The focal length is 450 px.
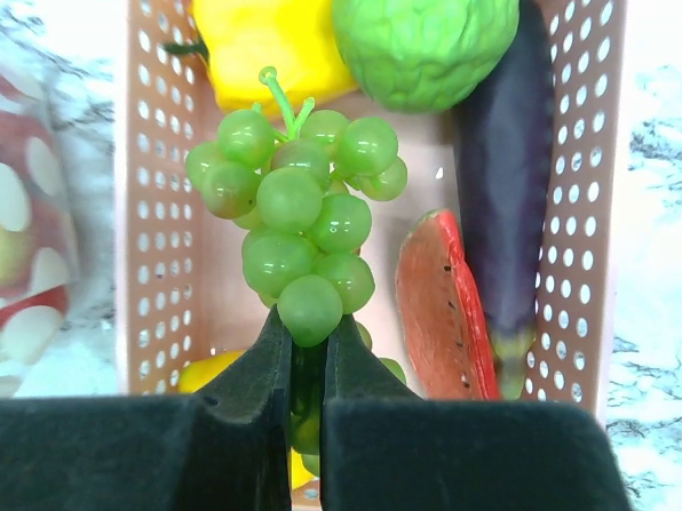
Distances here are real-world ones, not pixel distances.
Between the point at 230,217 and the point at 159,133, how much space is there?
99 mm

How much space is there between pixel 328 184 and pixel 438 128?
0.14 m

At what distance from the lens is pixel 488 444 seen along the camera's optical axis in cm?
3.1

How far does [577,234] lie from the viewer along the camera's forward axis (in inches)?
8.03

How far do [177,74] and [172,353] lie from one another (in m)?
0.14

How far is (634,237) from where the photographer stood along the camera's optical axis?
0.860 ft

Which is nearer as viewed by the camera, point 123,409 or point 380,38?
point 123,409

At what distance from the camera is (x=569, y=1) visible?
0.703 feet

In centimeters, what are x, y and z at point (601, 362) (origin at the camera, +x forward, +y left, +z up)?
(18.5, -10.8, -4.5)

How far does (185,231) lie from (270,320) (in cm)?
14.0

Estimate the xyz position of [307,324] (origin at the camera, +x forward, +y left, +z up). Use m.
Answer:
(0.113, 0.009, -0.017)

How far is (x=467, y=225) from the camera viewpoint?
0.764 ft

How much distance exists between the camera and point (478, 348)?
0.21 metres

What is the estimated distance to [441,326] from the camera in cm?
22.7

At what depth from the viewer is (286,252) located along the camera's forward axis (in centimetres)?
12.4

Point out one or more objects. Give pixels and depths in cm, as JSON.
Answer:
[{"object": "pink slotted plastic basket", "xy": [157, 208], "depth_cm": 21.5}]

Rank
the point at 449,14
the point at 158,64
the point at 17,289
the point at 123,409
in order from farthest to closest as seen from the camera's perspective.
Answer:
the point at 158,64, the point at 17,289, the point at 449,14, the point at 123,409

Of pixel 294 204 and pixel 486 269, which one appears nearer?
pixel 294 204
